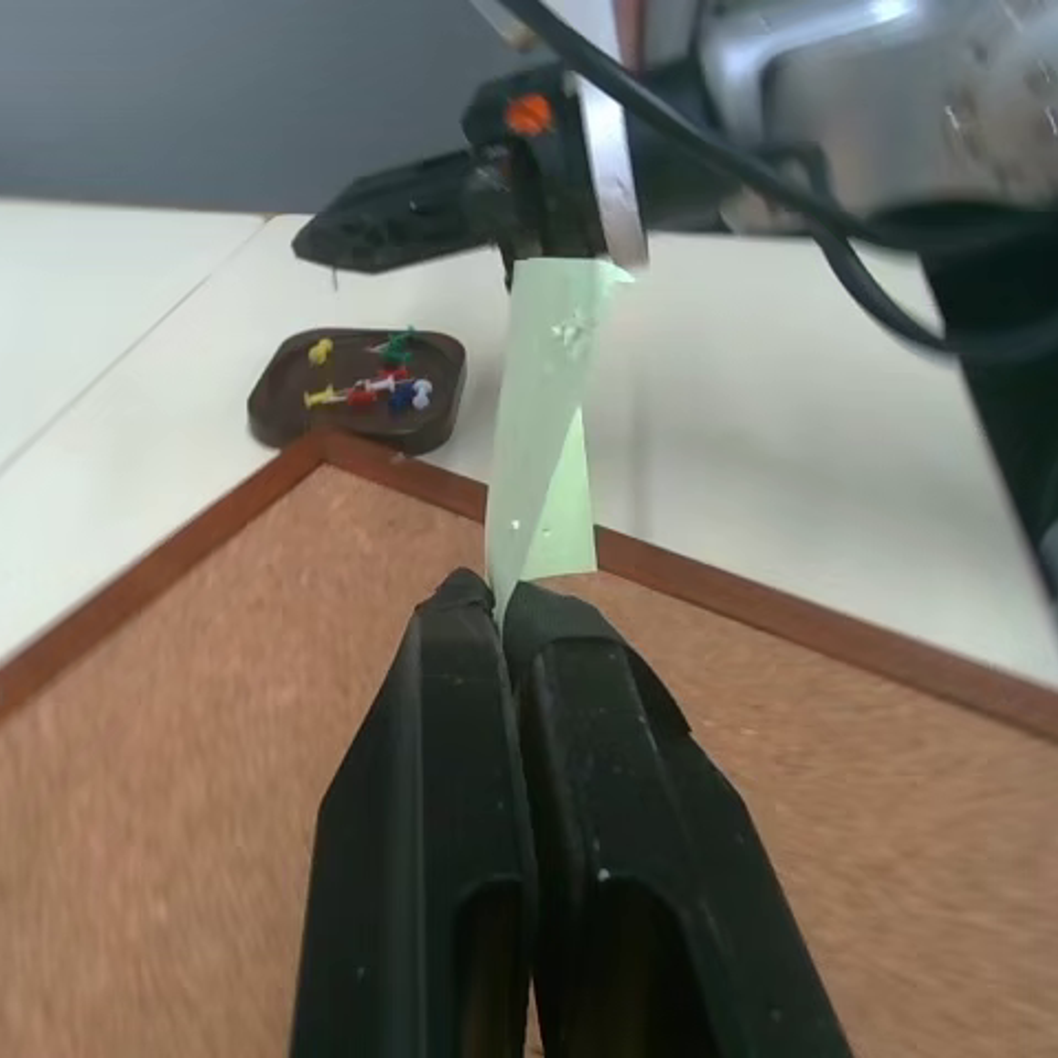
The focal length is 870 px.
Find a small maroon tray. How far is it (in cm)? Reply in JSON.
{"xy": [292, 408], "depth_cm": 35.3}
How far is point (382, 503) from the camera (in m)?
0.307
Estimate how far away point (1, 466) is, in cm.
33.9
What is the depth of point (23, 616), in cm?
26.8
